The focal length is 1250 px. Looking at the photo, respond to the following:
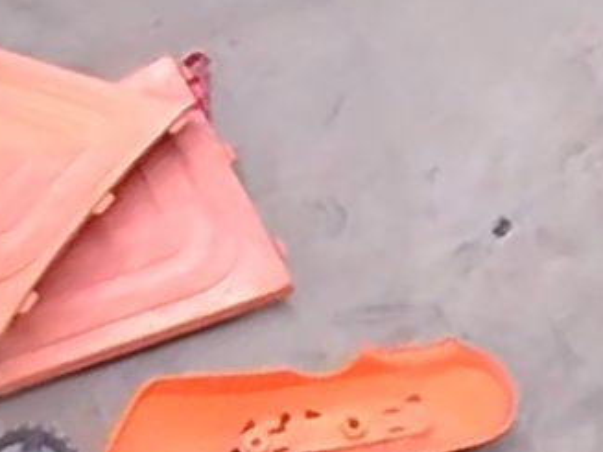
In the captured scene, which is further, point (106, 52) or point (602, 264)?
point (106, 52)

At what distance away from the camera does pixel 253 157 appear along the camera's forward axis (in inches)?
45.03

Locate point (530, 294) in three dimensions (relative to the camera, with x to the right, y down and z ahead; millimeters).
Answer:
(200, 60, 1100)

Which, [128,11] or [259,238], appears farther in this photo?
[128,11]

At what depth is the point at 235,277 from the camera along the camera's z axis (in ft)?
3.500

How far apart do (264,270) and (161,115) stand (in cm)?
16.5

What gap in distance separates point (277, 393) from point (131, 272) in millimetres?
164

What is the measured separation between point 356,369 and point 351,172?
203mm

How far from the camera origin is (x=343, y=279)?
109.9 cm

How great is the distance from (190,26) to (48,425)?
1.406 ft

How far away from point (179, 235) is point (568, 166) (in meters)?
0.368

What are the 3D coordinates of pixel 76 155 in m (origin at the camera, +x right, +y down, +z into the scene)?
(-0.191, -0.060, 1.062)

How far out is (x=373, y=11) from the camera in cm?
126.5

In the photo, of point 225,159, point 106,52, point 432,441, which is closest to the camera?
point 432,441

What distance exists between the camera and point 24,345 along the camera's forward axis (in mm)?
1023

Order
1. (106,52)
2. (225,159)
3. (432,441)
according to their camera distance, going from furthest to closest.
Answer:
(106,52) → (225,159) → (432,441)

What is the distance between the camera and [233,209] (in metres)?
1.085

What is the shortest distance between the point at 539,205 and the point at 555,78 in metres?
0.142

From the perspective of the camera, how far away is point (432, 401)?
102.0 cm

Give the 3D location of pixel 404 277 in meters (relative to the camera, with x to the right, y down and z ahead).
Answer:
(0.091, 0.045, 1.107)

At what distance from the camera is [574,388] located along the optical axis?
1050 millimetres

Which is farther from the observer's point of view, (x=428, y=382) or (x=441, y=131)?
(x=441, y=131)

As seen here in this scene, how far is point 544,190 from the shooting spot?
1.152 metres
